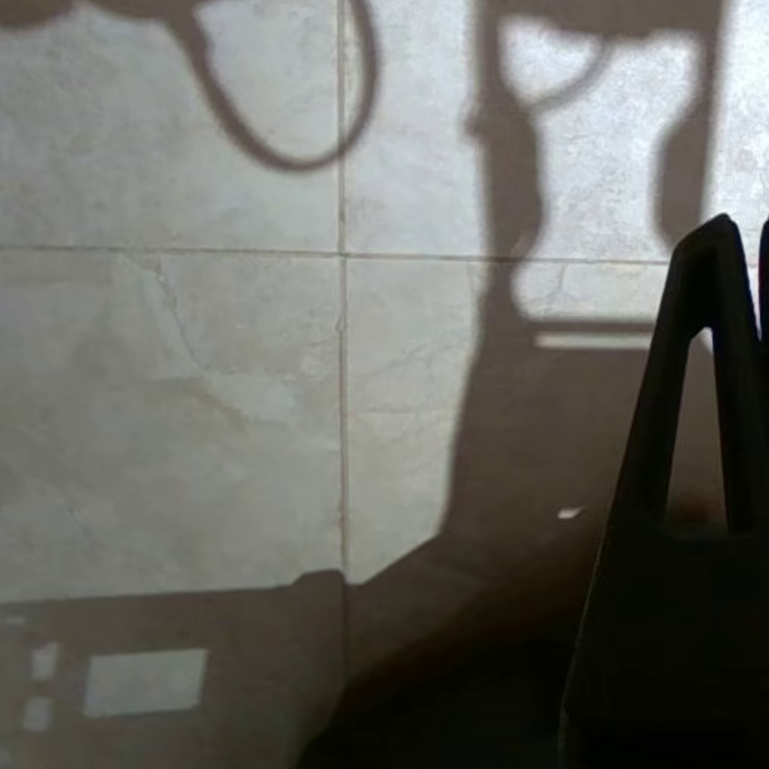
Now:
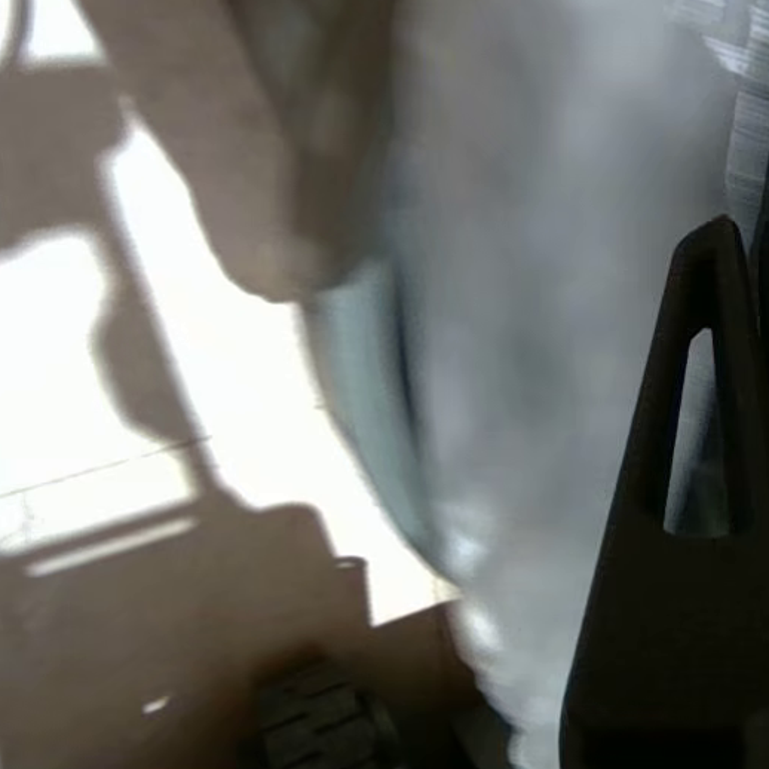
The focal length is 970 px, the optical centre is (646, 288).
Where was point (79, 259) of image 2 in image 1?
[679, 64]
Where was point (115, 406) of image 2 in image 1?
[650, 209]
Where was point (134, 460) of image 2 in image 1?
[648, 265]
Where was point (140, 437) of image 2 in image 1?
[656, 245]
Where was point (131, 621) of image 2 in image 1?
[585, 420]
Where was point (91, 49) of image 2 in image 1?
out of view
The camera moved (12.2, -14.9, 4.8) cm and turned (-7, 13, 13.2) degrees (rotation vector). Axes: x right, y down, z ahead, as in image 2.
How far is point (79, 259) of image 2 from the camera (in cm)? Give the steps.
Match in image 1: (679, 64)
Lens distortion: small
Without the rotation = (679, 64) rotated by (7, -13, -13.2) degrees = (385, -47)
Disparity in x = 385 - 79 = 306 px
Pixels from centre = 385 - 646 = -261 px
Depth = (focal length · move right - pixels from centre · move ahead) / disparity = (970 · 12.2 - (-261) · 4.8) / 306 = (11834 - (-1252.8)) / 306 = 13086.8 / 306 = 42.8 cm
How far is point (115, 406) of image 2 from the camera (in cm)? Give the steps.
Match in image 1: (650, 209)
Lens distortion: small
Without the rotation = (650, 209) rotated by (7, -13, -13.2) degrees = (393, 112)
Disparity in y = 112 - 406 = -294 px
Pixels from centre = 112 - 288 = -176 px
Depth = (focal length · move down - pixels from centre · move ahead) / disparity = (970 · (-14.9) - (-176) · 4.8) / (-294) = (-14453 - (-844.8)) / (-294) = -13608.2 / (-294) = 46.3 cm
